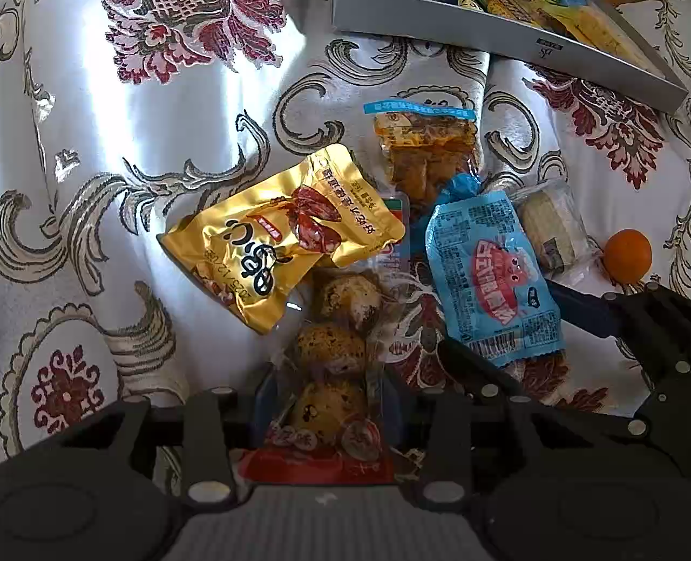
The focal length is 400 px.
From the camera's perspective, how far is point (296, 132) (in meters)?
0.226

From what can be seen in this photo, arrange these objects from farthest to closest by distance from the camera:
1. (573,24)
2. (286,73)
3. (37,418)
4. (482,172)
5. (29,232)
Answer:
(573,24) → (286,73) → (482,172) → (29,232) → (37,418)

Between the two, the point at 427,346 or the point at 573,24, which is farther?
the point at 573,24

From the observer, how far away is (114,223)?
0.442 ft

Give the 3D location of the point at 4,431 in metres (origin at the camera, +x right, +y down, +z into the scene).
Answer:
(-0.134, 0.061, 0.106)

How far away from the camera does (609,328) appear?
0.161 m

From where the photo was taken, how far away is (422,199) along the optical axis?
0.680ft

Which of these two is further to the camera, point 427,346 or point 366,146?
point 366,146

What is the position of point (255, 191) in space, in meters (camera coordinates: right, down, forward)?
(-0.042, -0.041, 0.180)

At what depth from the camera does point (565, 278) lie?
212 millimetres

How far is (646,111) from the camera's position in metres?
0.268

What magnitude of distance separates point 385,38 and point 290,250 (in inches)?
8.10

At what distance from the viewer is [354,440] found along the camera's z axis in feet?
0.437

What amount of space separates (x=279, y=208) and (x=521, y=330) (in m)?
0.132

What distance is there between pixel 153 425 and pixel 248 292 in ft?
0.299

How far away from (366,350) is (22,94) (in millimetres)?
233

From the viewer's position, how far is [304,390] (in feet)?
0.473

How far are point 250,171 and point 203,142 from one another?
0.030 meters

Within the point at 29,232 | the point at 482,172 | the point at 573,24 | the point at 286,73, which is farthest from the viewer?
the point at 573,24

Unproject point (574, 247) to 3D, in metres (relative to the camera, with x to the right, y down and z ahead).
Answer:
(0.133, -0.019, 0.205)

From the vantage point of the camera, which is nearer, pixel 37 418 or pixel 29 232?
pixel 37 418

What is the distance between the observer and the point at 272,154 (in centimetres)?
21.7

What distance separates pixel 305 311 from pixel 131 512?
0.133m
